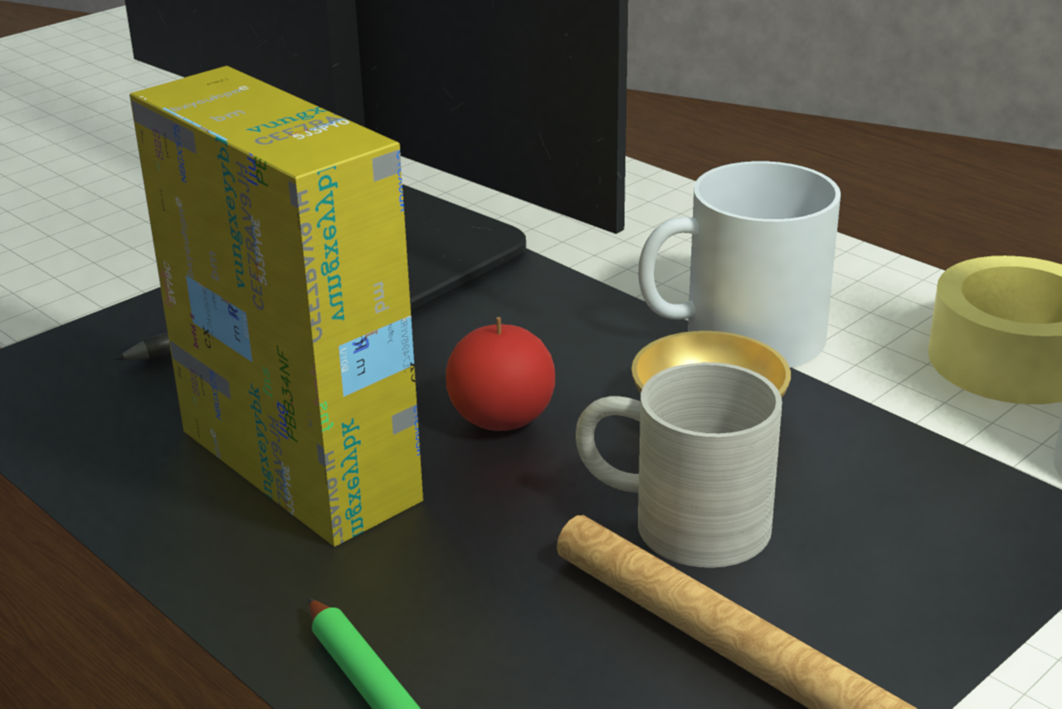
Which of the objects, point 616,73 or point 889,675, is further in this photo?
point 616,73

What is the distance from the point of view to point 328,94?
3.339 ft

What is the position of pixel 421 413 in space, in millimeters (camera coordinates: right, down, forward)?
(-67, 36, 912)

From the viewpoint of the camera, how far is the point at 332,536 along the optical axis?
796 millimetres

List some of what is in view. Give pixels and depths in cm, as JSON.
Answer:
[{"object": "monitor", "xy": [439, 99], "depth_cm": 98.4}]

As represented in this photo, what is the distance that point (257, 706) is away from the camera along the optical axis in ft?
5.617

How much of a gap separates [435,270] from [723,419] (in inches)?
12.27

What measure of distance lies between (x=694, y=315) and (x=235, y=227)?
0.334 m

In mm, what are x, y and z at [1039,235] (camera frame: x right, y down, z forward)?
(927, -217, 2725)

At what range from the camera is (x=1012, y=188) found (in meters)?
2.901

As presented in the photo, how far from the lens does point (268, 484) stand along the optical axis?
834 millimetres

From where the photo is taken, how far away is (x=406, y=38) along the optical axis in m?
0.982

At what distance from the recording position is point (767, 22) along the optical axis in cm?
319.4

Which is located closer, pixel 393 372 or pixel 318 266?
pixel 318 266

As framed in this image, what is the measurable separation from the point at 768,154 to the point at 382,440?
2385mm

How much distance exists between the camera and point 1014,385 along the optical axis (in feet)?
2.976

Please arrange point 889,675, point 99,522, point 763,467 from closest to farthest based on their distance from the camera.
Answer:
point 889,675
point 763,467
point 99,522

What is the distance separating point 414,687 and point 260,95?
0.316 metres
